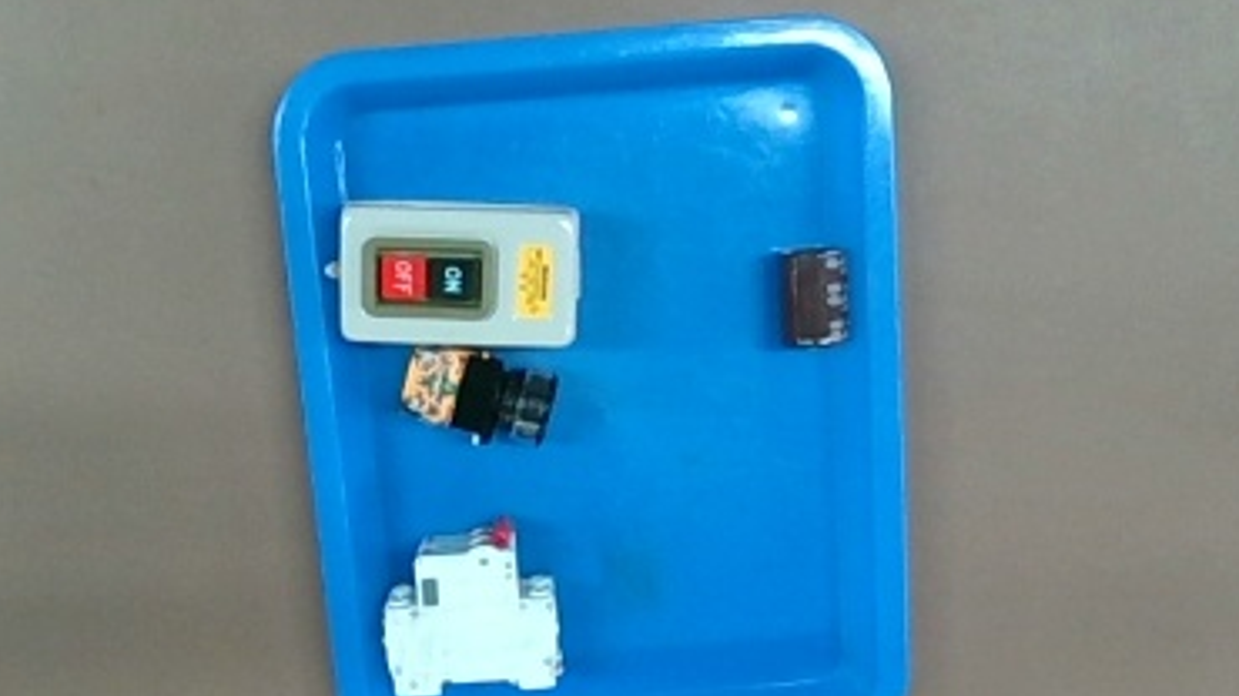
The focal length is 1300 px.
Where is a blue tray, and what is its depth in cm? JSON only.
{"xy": [711, 500], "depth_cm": 61.2}
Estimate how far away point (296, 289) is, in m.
0.561
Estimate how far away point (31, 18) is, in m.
0.564
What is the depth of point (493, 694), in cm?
62.3
